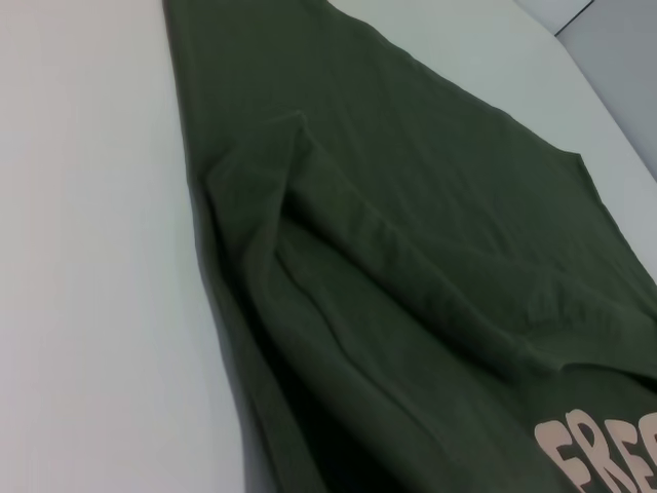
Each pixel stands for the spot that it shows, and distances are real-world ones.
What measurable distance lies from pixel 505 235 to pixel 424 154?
8.0 cm

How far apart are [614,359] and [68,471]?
374mm

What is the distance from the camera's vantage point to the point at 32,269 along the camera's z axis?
0.190 m

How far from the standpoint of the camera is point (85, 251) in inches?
8.11

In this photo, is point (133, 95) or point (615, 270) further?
point (615, 270)

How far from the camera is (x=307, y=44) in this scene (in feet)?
1.379

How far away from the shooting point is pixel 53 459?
6.37 inches

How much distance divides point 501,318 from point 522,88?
482 mm

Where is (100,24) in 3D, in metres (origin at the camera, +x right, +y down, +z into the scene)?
(-0.100, -0.102, 0.285)

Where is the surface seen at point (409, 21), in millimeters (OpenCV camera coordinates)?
(85, -223, 611)

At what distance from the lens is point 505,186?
0.503m

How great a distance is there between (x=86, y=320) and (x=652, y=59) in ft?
3.542

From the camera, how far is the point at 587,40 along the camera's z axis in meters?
1.114

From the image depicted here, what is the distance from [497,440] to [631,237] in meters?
0.476

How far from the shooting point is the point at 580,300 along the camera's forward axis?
0.440 m

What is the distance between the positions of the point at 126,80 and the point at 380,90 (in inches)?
8.94

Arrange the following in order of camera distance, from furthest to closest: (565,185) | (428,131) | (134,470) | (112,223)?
(565,185)
(428,131)
(112,223)
(134,470)

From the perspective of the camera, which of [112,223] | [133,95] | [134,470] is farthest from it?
[133,95]

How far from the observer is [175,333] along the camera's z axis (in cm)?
20.9

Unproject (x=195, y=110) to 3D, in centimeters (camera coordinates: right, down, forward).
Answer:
(-5.9, -6.5, 29.3)

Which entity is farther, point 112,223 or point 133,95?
point 133,95

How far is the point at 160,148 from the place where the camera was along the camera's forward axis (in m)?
0.260

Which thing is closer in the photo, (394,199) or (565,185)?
(394,199)
